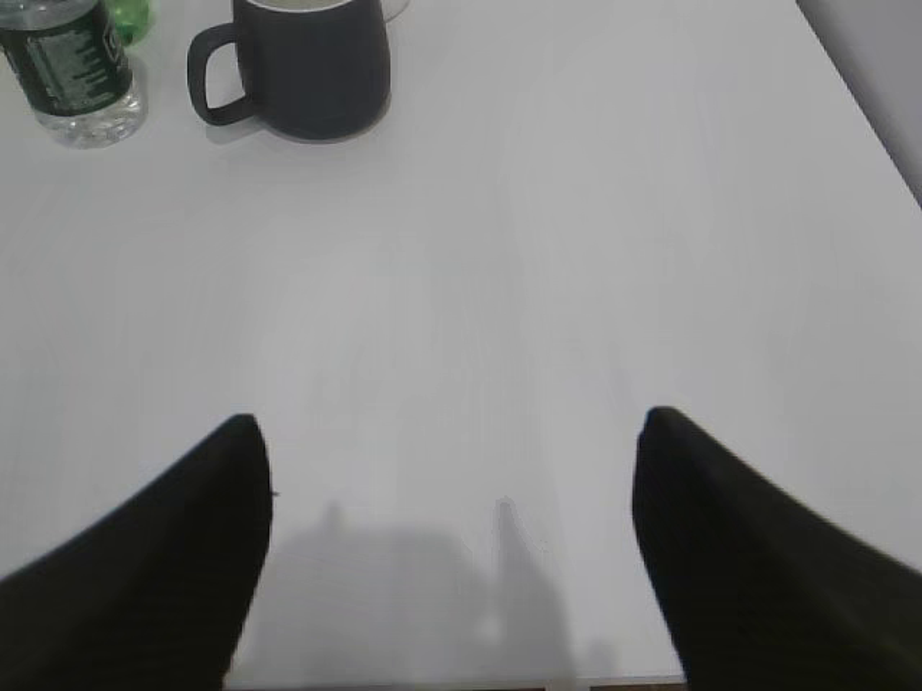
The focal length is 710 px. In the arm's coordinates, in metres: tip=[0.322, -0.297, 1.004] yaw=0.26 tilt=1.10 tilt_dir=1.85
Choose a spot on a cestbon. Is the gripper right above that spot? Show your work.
Cestbon: pixel (69, 79)
Going straight down, the gripper lands at: (469, 689)
Offset right in the picture: about -0.202 m
Offset up in the picture: about 0.283 m
Picture right, in the arm's axes = (cos(yaw), sin(yaw)) = (cos(0.26), sin(0.26)) = (0.966, 0.257)
Picture up, in the arm's axes = (-sin(yaw), cos(yaw)) = (-0.257, 0.966)
Move = offset right * picture right + offset up * picture up = -0.202 * (0.966, 0.257) + 0.283 * (-0.257, 0.966) = (-0.268, 0.221) m
Target = tip + move = (0.322, -0.297) + (-0.268, 0.221) = (0.054, -0.076) m
Distance to move = sqrt((-0.268)^2 + 0.221^2) = 0.347 m
Lined up (within 0.02 m)? 0.347 >= 0.02, so no
